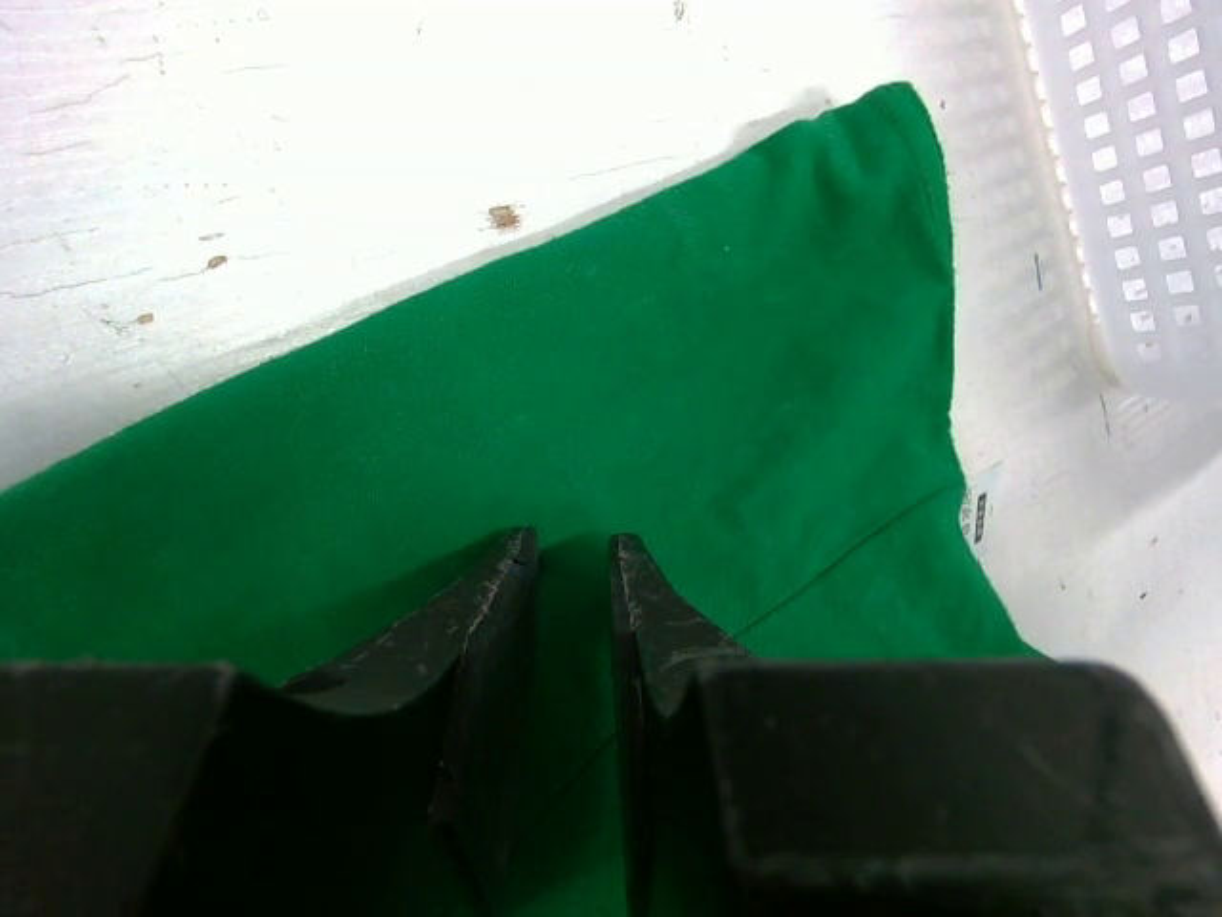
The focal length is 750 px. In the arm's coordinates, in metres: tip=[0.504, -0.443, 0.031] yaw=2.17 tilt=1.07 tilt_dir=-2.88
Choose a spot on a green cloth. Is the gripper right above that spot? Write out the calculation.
Green cloth: at (711, 373)
Where the gripper would land: (569, 550)
Error right in the image: about 0.043 m
Error up in the image: about 0.042 m
Image right, in the arm's axes = (cos(yaw), sin(yaw)) = (cos(2.17), sin(2.17)) = (-0.564, 0.826)
Image up, in the arm's axes = (-sin(yaw), cos(yaw)) = (-0.826, -0.564)
Move = error right * image right + error up * image up = 0.043 * (-0.564, 0.826) + 0.042 * (-0.826, -0.564) = (-0.059, 0.012) m
Target = tip + move = (0.504, -0.443) + (-0.059, 0.012) = (0.445, -0.431) m
Distance to move = sqrt((-0.059)^2 + 0.012^2) = 0.060 m
Lined up (within 0.02 m)? 0.060 >= 0.02, so no
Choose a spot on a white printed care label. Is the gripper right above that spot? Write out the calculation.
White printed care label: at (978, 507)
Where the gripper would land: (569, 550)
Error right in the image: about 0.145 m
Error up in the image: about 0.011 m
Image right, in the arm's axes = (cos(yaw), sin(yaw)) = (cos(2.17), sin(2.17)) = (-0.564, 0.826)
Image up, in the arm's axes = (-sin(yaw), cos(yaw)) = (-0.826, -0.564)
Move = error right * image right + error up * image up = 0.145 * (-0.564, 0.826) + 0.011 * (-0.826, -0.564) = (-0.091, 0.114) m
Target = tip + move = (0.504, -0.443) + (-0.091, 0.114) = (0.413, -0.329) m
Distance to move = sqrt((-0.091)^2 + 0.114^2) = 0.146 m
Lined up (within 0.02 m)? 0.146 >= 0.02, so no
